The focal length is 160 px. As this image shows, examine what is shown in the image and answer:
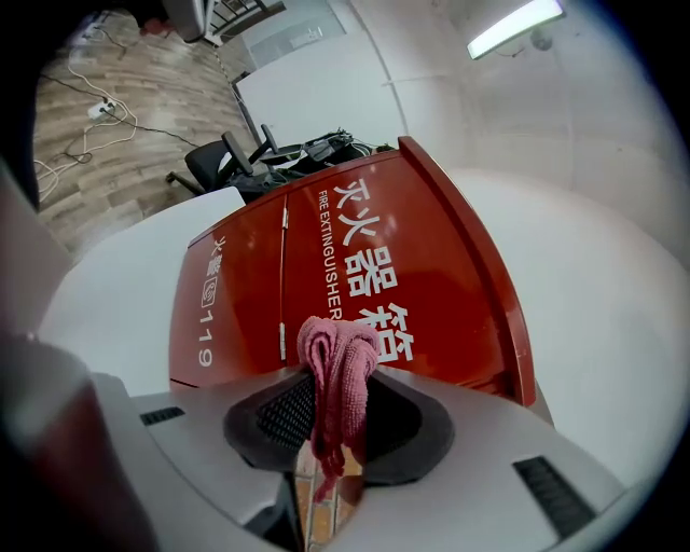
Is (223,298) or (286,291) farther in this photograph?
(223,298)

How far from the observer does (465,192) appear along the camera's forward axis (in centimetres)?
102.7

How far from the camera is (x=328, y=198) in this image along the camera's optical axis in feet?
0.664

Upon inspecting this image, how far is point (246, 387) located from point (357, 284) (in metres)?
0.114

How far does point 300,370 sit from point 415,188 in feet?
0.693

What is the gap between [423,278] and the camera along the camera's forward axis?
0.129 meters

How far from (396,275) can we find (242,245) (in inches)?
8.94

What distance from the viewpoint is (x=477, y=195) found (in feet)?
2.965

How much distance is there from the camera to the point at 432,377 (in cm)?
10.2

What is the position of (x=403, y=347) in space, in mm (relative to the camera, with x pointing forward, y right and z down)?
(116, 48, 50)

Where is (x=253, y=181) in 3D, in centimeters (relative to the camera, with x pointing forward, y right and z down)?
(88.3, -56.6, -65.7)

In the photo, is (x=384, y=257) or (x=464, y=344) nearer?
(x=464, y=344)

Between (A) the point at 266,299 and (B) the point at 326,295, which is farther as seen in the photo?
(A) the point at 266,299

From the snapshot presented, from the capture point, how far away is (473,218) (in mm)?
126

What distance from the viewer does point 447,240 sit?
0.132m

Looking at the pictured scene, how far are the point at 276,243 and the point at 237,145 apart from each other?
0.824 m

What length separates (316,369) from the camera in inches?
3.44

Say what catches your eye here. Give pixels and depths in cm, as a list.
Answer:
- cloth (336, 373): 8.2 cm
